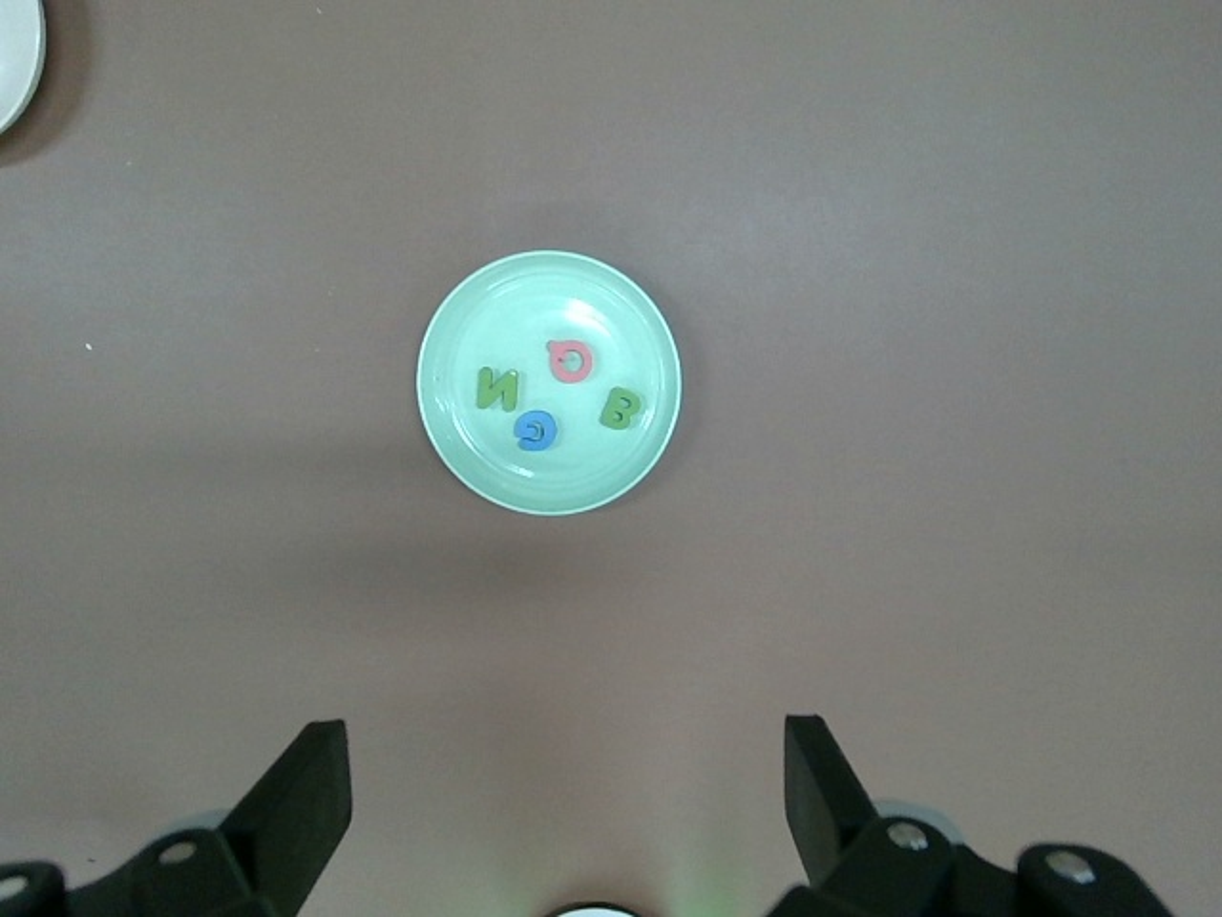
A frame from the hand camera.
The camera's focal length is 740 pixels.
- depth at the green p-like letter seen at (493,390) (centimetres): 57
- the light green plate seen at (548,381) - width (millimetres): 198
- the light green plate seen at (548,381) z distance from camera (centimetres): 57
